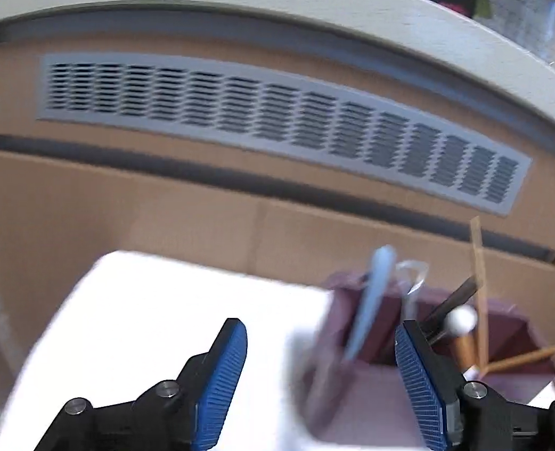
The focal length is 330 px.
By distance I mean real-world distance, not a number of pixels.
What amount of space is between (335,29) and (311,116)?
3.33 inches

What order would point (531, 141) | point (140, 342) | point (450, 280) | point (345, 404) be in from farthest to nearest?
1. point (450, 280)
2. point (531, 141)
3. point (140, 342)
4. point (345, 404)

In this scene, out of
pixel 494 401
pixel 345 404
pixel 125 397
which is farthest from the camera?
pixel 125 397

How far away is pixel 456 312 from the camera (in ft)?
0.578

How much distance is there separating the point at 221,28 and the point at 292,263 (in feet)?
0.834

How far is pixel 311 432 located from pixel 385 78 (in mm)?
302

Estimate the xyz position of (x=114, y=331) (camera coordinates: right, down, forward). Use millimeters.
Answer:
(-145, 89, 250)

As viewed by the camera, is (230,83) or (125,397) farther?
(230,83)

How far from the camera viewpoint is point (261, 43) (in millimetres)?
263

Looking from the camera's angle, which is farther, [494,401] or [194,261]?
[194,261]

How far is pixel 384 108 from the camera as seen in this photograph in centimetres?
28.0

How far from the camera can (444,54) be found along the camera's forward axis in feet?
0.759

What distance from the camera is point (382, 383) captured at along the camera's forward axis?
15.5 cm

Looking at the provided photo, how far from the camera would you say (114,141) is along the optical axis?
1.017 feet

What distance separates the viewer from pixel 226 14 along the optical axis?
25.2cm

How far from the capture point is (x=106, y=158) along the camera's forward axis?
0.327 metres

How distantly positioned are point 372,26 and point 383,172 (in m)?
0.142

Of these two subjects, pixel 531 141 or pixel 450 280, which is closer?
pixel 531 141

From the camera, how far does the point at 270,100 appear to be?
0.937 ft

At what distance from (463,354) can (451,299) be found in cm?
3.8

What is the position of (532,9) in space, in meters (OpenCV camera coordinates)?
(0.728, -0.670, 0.590)

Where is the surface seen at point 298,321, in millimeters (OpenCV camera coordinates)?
(19, 95, 315)

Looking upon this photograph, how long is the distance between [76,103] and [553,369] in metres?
0.492
